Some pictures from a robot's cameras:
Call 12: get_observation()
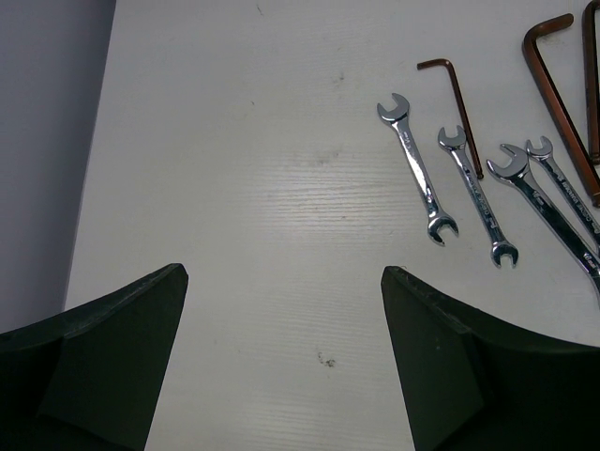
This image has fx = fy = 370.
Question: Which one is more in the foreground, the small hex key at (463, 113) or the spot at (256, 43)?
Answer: Looks like the small hex key at (463, 113).

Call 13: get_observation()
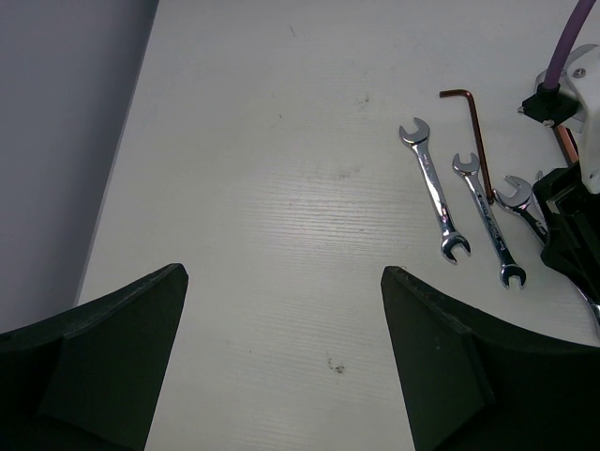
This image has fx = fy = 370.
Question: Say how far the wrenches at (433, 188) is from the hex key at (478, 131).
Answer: About 0.074 meters, straight-line.

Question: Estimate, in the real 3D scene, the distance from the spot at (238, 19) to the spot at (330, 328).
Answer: About 0.389 meters apart.

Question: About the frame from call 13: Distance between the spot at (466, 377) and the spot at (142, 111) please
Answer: approx 0.466 meters

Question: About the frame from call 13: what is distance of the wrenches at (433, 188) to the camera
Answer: Approximately 0.351 meters.

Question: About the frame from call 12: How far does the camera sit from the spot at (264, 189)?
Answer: Its depth is about 0.363 meters.

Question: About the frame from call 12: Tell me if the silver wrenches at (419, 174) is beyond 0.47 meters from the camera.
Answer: No

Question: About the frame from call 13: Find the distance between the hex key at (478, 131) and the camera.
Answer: About 0.357 meters.

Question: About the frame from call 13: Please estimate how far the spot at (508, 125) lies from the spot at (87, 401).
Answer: Estimated: 0.399 meters.

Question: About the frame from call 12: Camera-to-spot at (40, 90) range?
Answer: Looks like 0.395 meters.

